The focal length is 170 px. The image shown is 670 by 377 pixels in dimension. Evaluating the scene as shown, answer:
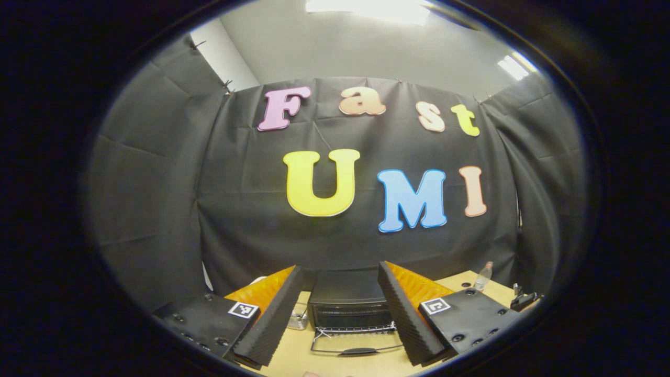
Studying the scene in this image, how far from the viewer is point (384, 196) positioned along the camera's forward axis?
0.711 meters

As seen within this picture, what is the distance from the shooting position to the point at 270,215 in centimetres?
69.7

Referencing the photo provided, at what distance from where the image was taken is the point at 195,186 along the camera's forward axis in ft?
2.114

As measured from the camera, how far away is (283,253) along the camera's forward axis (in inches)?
26.82

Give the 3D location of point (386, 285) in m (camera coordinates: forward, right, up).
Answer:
(0.114, 0.042, -0.087)

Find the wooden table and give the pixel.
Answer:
[293,356]

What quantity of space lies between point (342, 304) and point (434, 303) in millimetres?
406

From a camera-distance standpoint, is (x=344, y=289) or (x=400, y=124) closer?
(x=344, y=289)

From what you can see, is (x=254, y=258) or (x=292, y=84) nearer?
(x=254, y=258)

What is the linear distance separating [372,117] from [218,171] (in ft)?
2.843

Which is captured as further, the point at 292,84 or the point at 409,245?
the point at 292,84

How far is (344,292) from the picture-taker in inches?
16.59

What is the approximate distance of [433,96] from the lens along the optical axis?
0.794 m

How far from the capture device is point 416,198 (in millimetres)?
701

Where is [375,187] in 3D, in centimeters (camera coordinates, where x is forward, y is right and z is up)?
(71.8, 17.6, 2.5)

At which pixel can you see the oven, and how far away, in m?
(349, 310), 0.442 m

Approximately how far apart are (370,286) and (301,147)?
0.720 m

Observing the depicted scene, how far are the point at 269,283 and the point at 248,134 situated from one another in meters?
0.908

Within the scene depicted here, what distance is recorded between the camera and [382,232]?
688 millimetres
